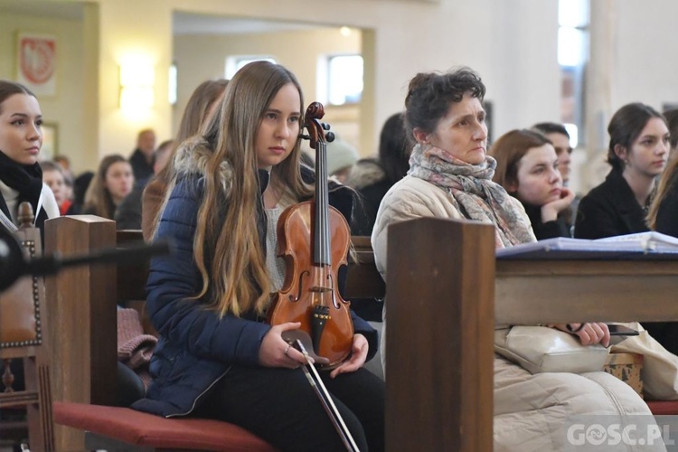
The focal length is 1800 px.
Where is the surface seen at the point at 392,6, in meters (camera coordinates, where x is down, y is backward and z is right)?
(-2.42, -19.88, 0.59)

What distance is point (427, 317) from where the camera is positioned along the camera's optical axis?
12.7 ft

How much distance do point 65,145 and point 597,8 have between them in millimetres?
6866

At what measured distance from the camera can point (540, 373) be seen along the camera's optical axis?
4779mm

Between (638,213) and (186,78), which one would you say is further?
(186,78)

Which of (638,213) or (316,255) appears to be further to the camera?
(638,213)

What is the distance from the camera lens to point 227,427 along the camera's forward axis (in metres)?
4.38

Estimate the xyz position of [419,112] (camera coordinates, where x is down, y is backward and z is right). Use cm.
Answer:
(-35, -559, 25)

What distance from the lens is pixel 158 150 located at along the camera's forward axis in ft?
33.0

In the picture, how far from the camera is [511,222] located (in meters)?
5.45

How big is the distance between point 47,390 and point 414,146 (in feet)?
5.94

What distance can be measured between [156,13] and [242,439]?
13798mm

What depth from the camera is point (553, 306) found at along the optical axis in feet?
13.0

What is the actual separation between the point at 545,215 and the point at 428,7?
1370cm

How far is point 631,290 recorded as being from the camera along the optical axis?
4125mm

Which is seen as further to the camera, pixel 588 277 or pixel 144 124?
pixel 144 124

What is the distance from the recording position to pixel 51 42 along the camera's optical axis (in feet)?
73.1

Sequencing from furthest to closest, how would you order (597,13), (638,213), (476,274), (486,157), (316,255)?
(597,13), (638,213), (486,157), (316,255), (476,274)

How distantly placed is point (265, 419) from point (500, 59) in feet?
56.3

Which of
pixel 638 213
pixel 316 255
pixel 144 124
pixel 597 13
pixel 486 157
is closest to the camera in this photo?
pixel 316 255

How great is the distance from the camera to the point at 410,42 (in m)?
20.1

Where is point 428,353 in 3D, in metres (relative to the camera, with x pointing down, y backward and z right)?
(0.27, -3.87, 0.19)

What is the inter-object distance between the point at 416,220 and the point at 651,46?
66.0 ft
